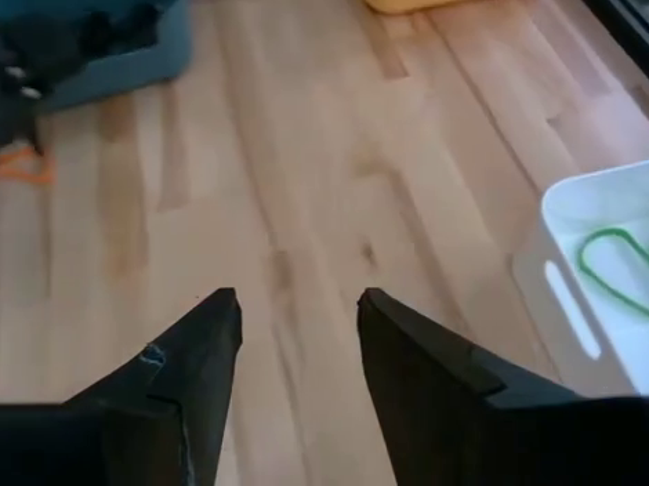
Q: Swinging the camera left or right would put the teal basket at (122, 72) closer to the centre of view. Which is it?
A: left
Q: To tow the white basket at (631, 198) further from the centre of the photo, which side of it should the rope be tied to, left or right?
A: right
